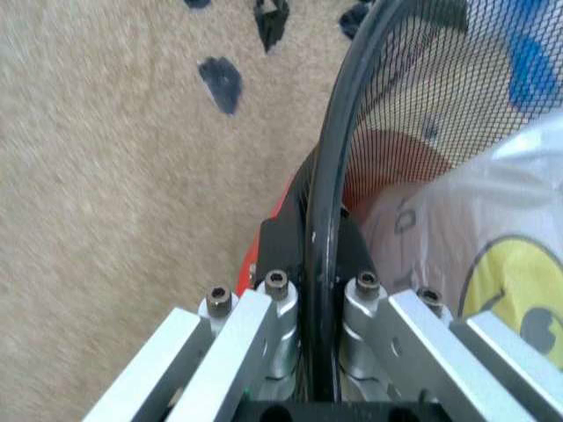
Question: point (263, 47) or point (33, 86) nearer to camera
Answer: point (33, 86)

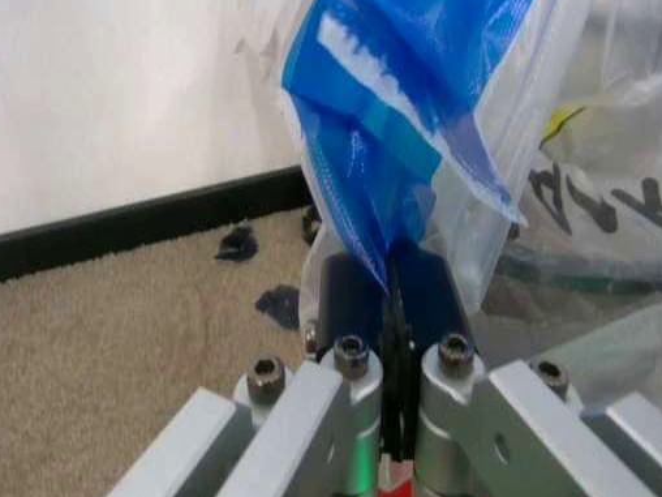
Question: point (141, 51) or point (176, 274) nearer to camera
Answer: point (141, 51)

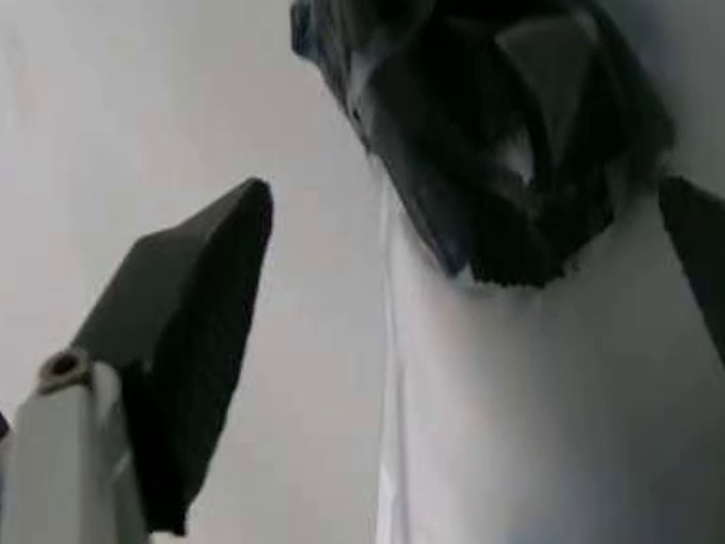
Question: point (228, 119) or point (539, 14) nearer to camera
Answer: point (539, 14)

